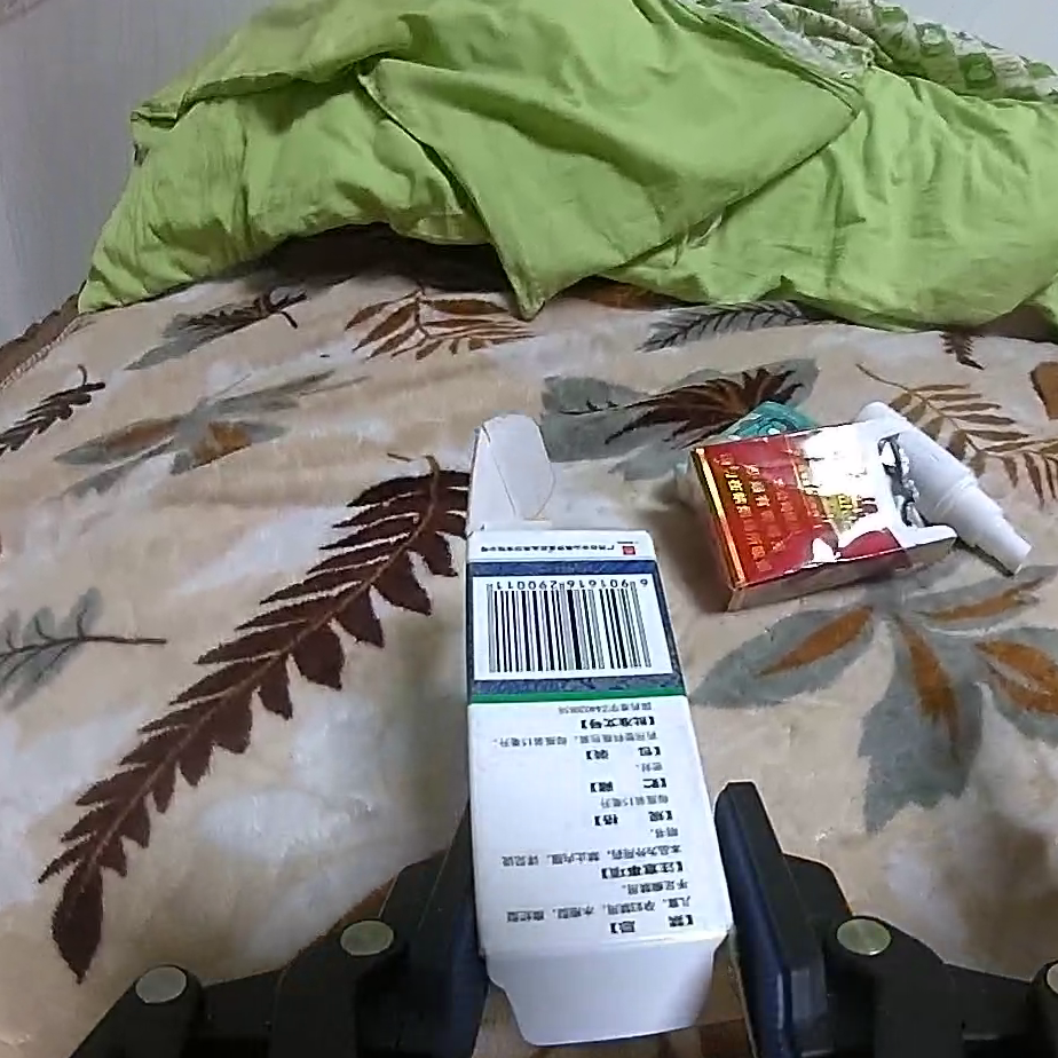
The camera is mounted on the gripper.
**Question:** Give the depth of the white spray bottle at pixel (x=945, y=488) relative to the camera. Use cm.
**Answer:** 26.9 cm.

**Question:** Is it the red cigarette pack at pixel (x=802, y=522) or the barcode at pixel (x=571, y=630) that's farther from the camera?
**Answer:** The red cigarette pack.

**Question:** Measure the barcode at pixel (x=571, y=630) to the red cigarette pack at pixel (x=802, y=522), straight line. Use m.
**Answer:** 0.144 m.

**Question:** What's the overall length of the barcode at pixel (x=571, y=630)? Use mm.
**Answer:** 30 mm.

